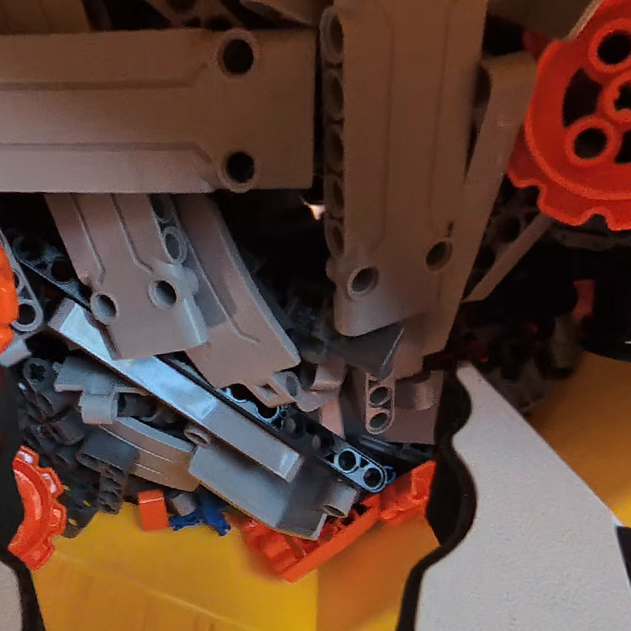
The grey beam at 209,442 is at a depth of 16 cm.
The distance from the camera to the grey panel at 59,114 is 11 cm.
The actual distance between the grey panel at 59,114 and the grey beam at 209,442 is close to 9 cm.
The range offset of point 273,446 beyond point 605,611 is 8 cm.
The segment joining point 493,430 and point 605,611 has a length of 4 cm.
